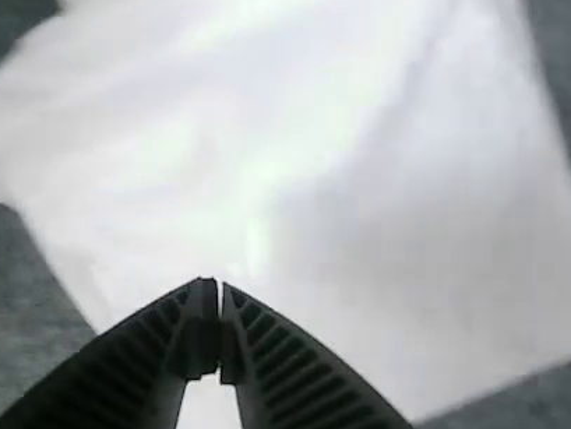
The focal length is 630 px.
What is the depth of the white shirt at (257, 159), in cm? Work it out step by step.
Physical span: about 16.0 cm
Opposite edges: (32, 235), (539, 66)
Span in the image = sqrt((539 - 32)^2 + (235 - 66)^2) = 534 px
Distance from the camera = focal length * physical span / span in the image = 630 * 16.0 / 534 = 18.9 cm
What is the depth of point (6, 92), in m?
0.180
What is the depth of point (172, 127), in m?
0.186
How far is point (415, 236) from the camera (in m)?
0.201
